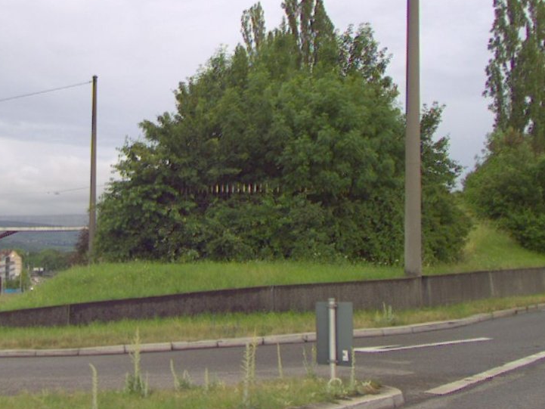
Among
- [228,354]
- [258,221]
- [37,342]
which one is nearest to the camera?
[228,354]

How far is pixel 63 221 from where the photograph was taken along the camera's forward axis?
7550 centimetres

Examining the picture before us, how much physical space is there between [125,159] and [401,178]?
9817 mm

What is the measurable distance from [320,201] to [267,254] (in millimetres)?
2542

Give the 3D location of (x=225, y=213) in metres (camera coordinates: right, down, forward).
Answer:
(-1.67, 0.31, 26.76)

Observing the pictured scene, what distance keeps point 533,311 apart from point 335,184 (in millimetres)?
7166

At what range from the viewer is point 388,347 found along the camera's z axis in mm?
15195

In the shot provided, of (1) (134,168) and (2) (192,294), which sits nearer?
(2) (192,294)

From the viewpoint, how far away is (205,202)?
2852 cm

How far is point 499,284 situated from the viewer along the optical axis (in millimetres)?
29424

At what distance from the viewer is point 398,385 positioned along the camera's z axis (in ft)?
34.2

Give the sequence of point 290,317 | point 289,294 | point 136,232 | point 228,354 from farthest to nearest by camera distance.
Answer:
1. point 136,232
2. point 289,294
3. point 290,317
4. point 228,354

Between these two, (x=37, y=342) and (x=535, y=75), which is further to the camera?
(x=535, y=75)

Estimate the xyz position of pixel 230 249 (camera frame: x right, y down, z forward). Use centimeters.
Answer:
(-151, 150, 2661)

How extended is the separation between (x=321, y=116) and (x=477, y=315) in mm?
8771

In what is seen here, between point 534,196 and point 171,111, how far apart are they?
66.2 ft

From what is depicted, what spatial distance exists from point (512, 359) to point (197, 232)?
1518 centimetres

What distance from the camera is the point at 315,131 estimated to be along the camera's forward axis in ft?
91.9

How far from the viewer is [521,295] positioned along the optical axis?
1137 inches

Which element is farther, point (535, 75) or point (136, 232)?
point (535, 75)

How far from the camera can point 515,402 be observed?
931 centimetres

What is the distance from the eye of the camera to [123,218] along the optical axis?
27610mm

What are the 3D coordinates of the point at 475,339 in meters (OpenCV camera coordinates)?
(4.06, 2.72, 16.83)
